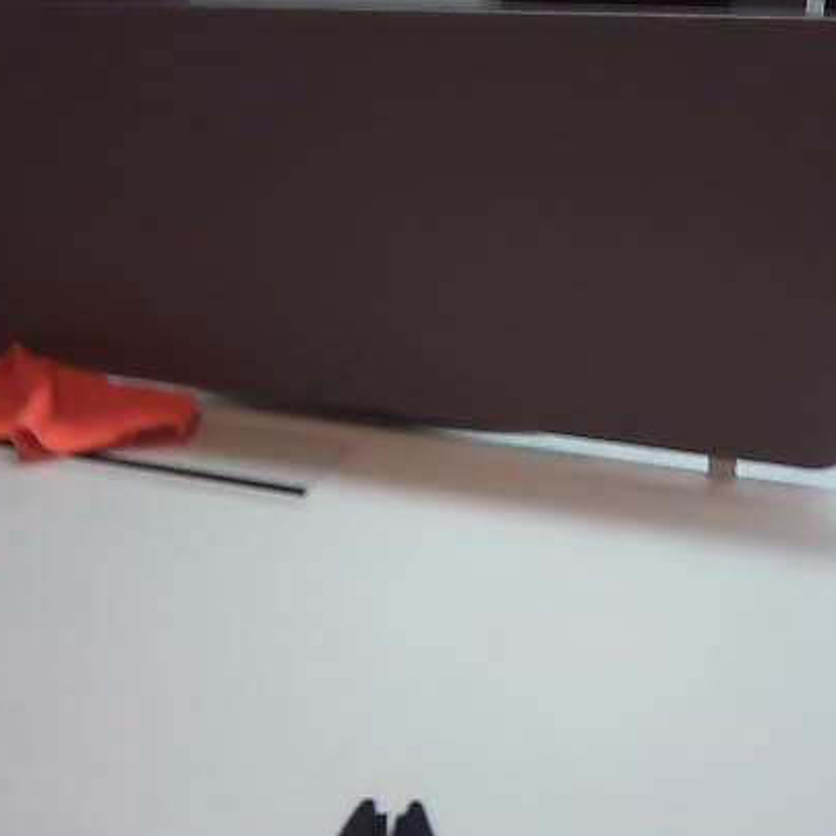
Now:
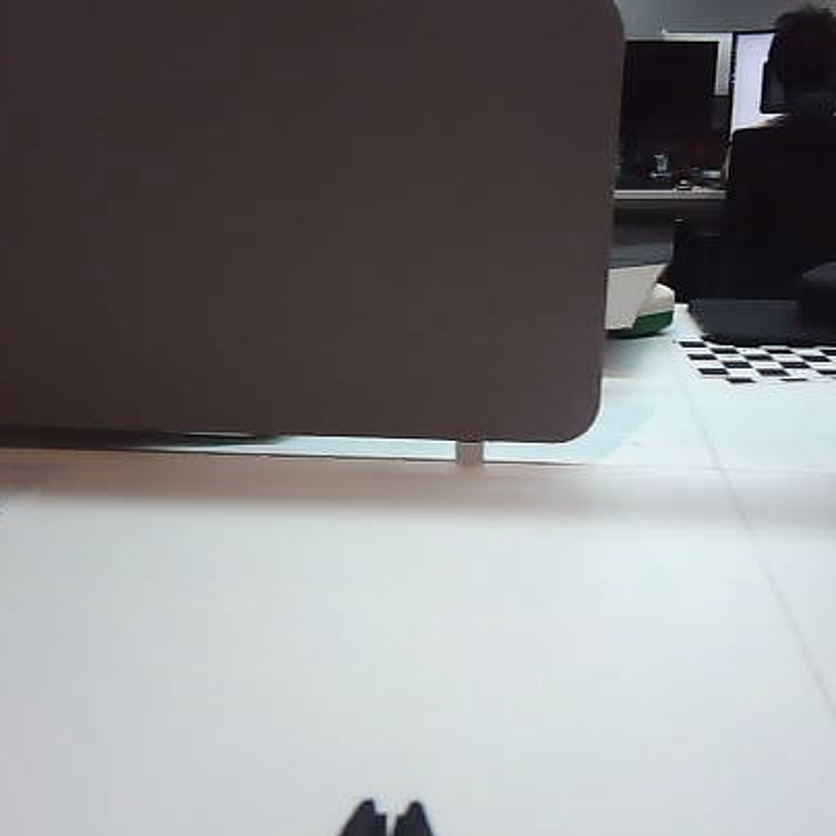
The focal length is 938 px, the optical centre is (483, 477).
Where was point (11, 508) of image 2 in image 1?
[315, 489]
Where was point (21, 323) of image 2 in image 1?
[331, 319]
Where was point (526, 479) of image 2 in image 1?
[779, 503]
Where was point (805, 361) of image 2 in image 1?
out of view
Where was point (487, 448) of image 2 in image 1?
[740, 464]
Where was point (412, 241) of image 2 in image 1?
[695, 272]
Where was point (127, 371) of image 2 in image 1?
[416, 367]
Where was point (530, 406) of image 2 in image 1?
[792, 434]
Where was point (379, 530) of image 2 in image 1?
[638, 552]
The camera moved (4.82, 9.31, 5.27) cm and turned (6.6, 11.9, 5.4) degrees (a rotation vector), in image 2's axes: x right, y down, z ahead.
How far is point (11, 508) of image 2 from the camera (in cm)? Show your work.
Same point in image 1: (315, 489)
Lens distortion: small
Corrected for the turn = (315, 489) rotated by (-6.6, -11.9, -5.4) degrees = (108, 629)
Disparity in y = 629 - 508 = 121 px
Pixels from centre = 629 - 477 = 152 px
Depth = (focal length * move down - pixels from centre * move ahead) / disparity = (938 * 9.31 - 152 * 5.27) / 121 = (8732.78 - 801.04) / 121 = 7931.74 / 121 = 65.6 cm
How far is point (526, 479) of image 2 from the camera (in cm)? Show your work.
Same point in image 1: (779, 503)
Lens distortion: small
Corrected for the turn = (779, 503) rotated by (-6.6, -11.9, -5.4) degrees = (583, 591)
Disparity in y = 591 - 479 = 112 px
Pixels from centre = 591 - 477 = 114 px
Depth = (focal length * move down - pixels from centre * move ahead) / disparity = (938 * 9.31 - 114 * 5.27) / 112 = (8732.78 - 600.78) / 112 = 8132 / 112 = 72.6 cm
